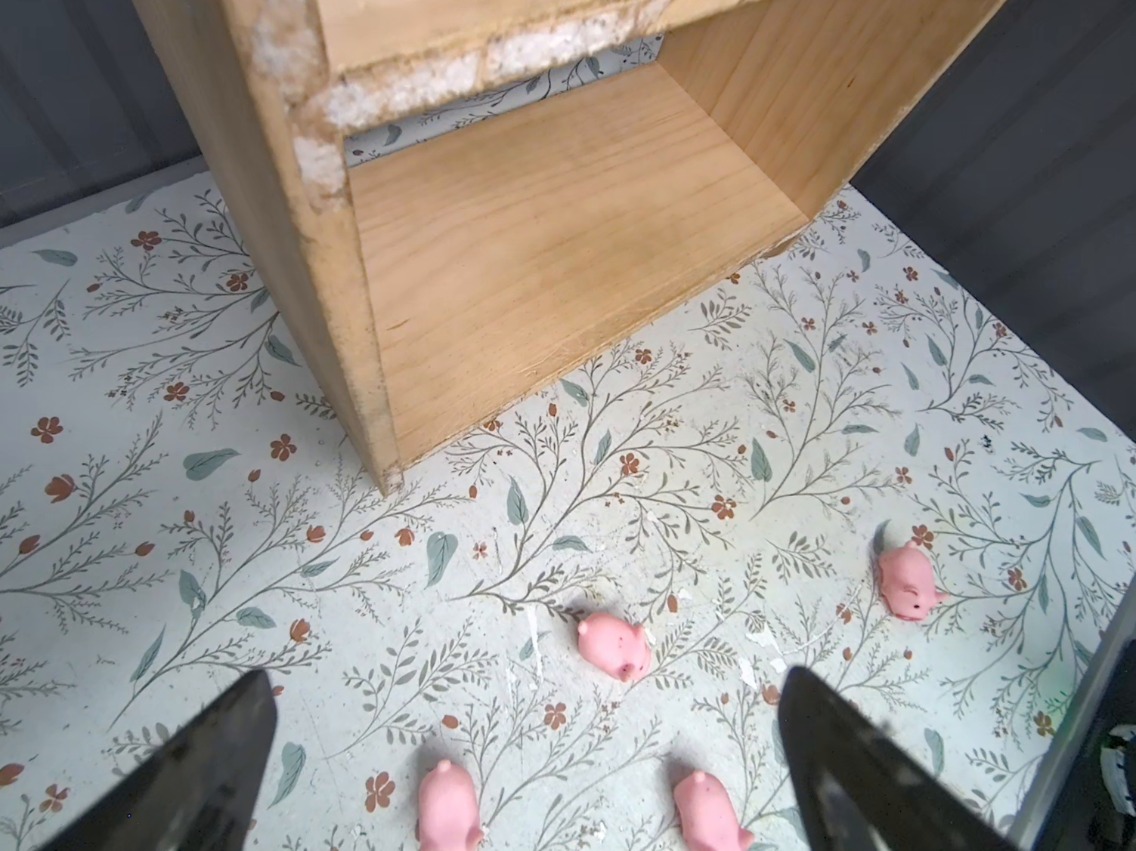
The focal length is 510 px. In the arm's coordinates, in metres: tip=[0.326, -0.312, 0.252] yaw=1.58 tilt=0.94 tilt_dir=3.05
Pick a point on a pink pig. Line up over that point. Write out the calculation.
Pink pig: pixel (613, 647)
Spot straight below the gripper: (467, 688)
Error right in the picture: about 0.084 m
Error up in the picture: about 0.020 m
Picture right, in the arm's axes = (cos(yaw), sin(yaw)) = (cos(1.58), sin(1.58)) = (-0.009, 1.000)
Picture up, in the arm's axes = (-sin(yaw), cos(yaw)) = (-1.000, -0.009)
Move = error right * picture right + error up * picture up = 0.084 * (-0.009, 1.000) + 0.020 * (-1.000, -0.009) = (-0.021, 0.084) m
Target = tip + move = (0.326, -0.312) + (-0.021, 0.084) = (0.305, -0.228) m
Distance to move = sqrt((-0.021)^2 + 0.084^2) = 0.087 m
Lined up to begin with (within 0.02 m)? 0.087 >= 0.02, so no
